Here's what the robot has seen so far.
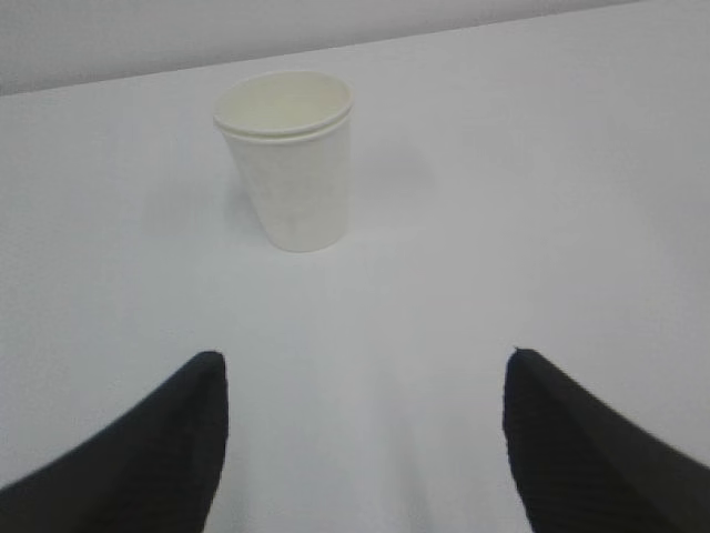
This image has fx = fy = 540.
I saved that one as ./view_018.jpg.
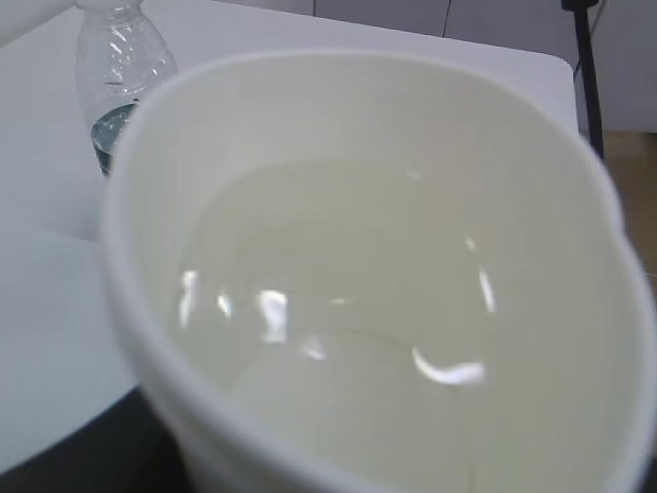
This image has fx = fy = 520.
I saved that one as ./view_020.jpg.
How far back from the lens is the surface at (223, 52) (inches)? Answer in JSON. {"answer_in": 22.2}
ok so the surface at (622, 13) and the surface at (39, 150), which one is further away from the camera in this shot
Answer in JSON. {"answer": "surface at (622, 13)"}
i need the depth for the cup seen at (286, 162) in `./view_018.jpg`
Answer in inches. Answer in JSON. {"answer_in": 10.9}
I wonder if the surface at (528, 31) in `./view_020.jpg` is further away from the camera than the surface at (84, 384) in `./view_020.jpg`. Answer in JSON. {"answer": true}
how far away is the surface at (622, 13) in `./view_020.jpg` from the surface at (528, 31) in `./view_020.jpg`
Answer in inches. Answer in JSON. {"answer_in": 8.9}
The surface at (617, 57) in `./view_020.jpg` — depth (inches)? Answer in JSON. {"answer_in": 51.9}
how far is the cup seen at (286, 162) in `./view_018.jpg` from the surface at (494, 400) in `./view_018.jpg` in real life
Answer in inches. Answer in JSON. {"answer_in": 5.9}
